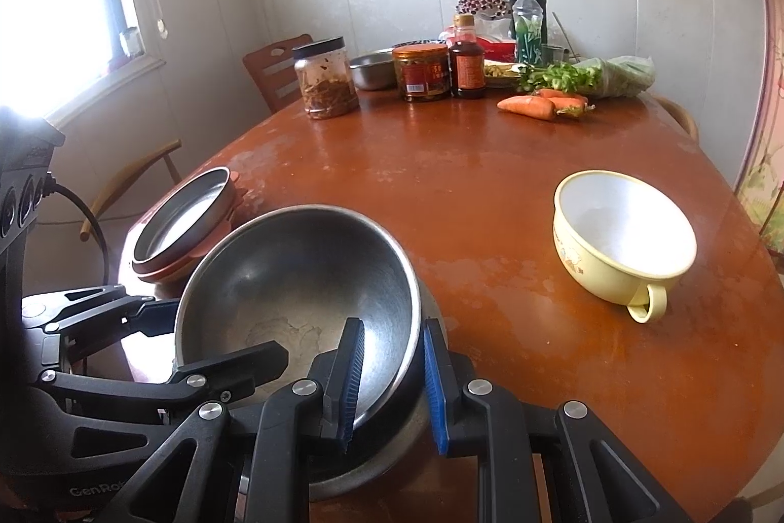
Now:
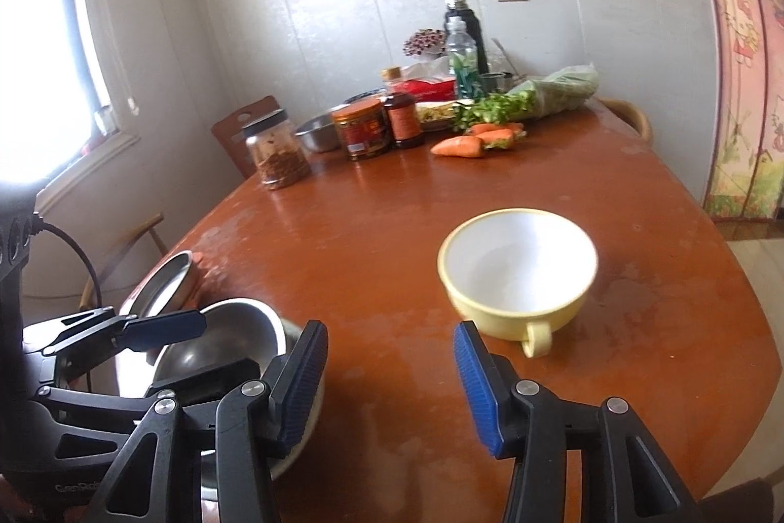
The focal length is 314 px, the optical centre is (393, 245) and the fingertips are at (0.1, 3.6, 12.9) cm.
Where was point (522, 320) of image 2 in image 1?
[642, 280]
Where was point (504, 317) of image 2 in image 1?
[626, 274]
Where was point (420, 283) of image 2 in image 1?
[501, 232]
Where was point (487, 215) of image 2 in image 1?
[587, 173]
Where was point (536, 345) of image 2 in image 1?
[654, 308]
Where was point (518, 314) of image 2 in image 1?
[639, 274]
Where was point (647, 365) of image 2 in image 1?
[717, 348]
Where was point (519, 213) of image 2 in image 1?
[618, 177]
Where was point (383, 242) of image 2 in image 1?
[457, 184]
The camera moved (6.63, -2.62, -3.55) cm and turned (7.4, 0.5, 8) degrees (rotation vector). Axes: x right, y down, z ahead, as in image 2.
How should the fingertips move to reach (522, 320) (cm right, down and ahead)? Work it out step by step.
Match in image 1: (642, 280)
Lens distortion: too large to triangulate
Estimated depth ≈ 16.7 cm
Right of the camera ≈ 7.4 cm
Down from the camera ≈ 4.3 cm
From the fingertips = (right, down, depth) − fingertips = (7.4, 4.3, 16.7) − (0.1, 3.6, 12.9) = (7.3, 0.7, 3.8) cm
Between the fingers? no
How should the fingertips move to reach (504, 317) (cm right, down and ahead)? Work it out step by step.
Match in image 1: (626, 274)
Lens distortion: too large to triangulate
Estimated depth ≈ 17.1 cm
Right of the camera ≈ 6.4 cm
Down from the camera ≈ 4.2 cm
From the fingertips = (right, down, depth) − fingertips = (6.4, 4.2, 17.1) − (0.1, 3.6, 12.9) = (6.3, 0.6, 4.2) cm
Between the fingers? no
